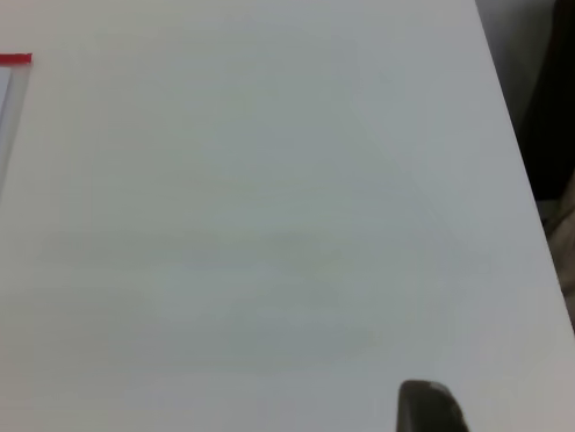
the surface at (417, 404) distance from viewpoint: 11.3 centimetres
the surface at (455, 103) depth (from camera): 66.0 centimetres
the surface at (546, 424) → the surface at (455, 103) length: 29.7 centimetres
